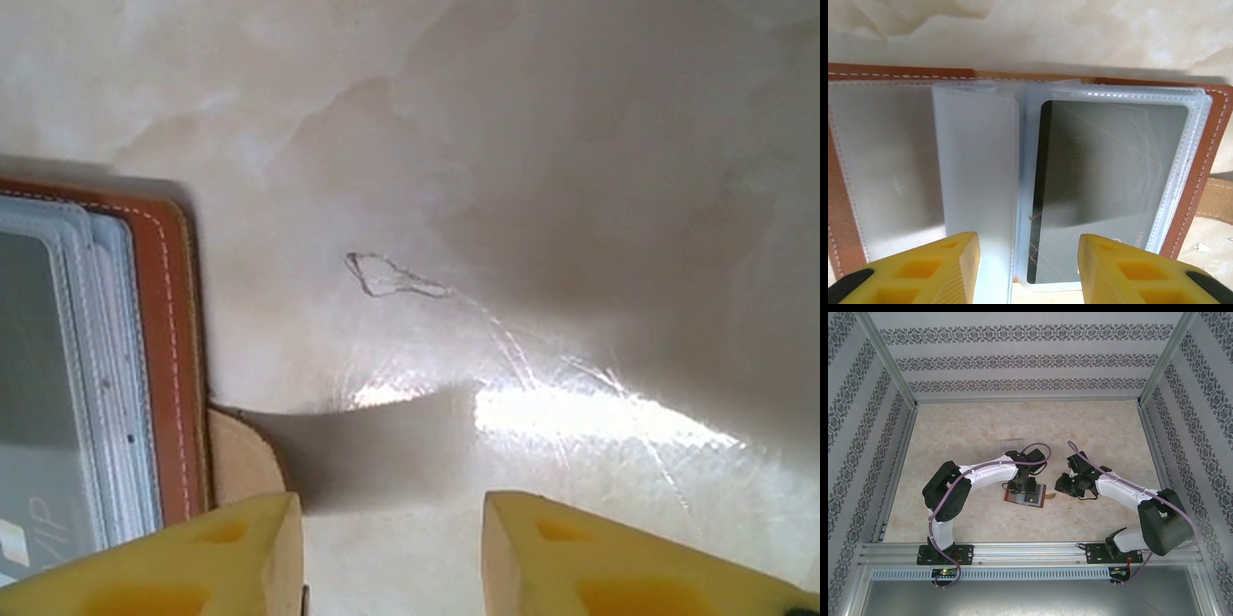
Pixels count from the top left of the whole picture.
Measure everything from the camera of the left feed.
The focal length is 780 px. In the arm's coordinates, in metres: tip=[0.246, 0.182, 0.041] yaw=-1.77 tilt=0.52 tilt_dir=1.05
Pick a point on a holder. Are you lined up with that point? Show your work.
Holder: at (170, 346)
Where the gripper would land: (492, 407)
Gap right in the picture ≈ -0.059 m
Gap up in the picture ≈ 0.000 m
Picture right, in the arm's axes = (cos(yaw), sin(yaw)) = (cos(-1.77), sin(-1.77)) = (-0.198, -0.980)
Picture up, in the arm's axes = (-sin(yaw), cos(yaw)) = (0.980, -0.198)
Move = gap right * picture right + gap up * picture up = -0.059 * (-0.198, -0.980) + 0.000 * (0.980, -0.198) = (0.012, 0.058) m
New position = tip + move = (0.246, 0.182) + (0.012, 0.058) = (0.258, 0.240) m
Distance to move = sqrt(0.012^2 + 0.058^2) = 0.059 m
Lined up (within 0.02 m)? 0.059 >= 0.02, so no
